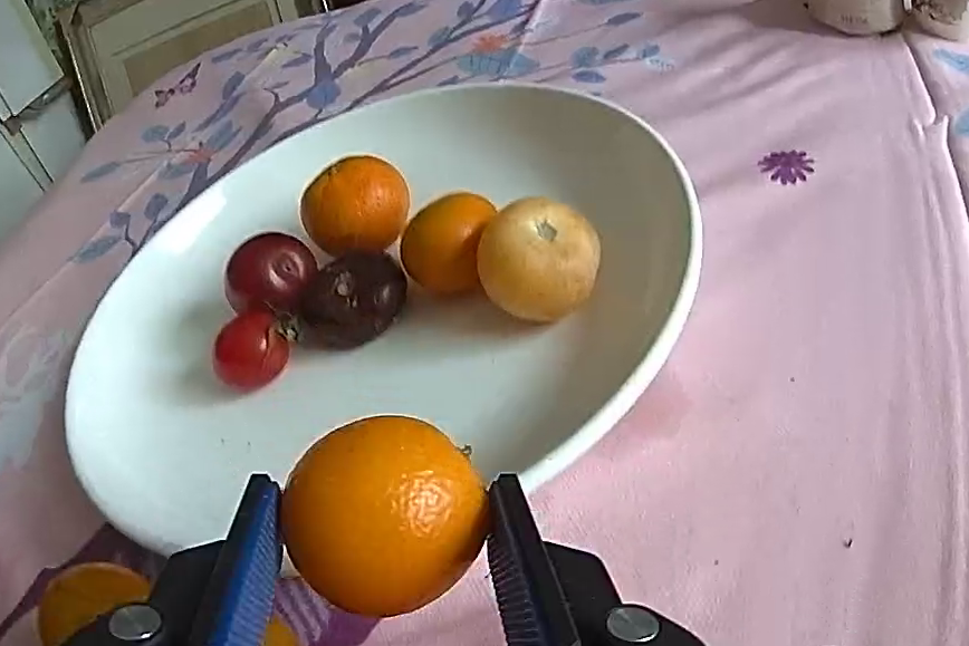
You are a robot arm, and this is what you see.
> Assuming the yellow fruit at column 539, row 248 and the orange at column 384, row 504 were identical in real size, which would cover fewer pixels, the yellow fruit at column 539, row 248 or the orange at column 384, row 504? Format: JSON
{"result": "the yellow fruit"}
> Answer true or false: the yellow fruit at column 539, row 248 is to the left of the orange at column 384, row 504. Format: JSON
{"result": "false"}
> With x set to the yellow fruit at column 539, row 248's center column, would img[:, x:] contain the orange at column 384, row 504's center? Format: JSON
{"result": "no"}
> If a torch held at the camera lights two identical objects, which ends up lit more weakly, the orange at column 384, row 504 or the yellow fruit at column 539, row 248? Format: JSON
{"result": "the yellow fruit"}
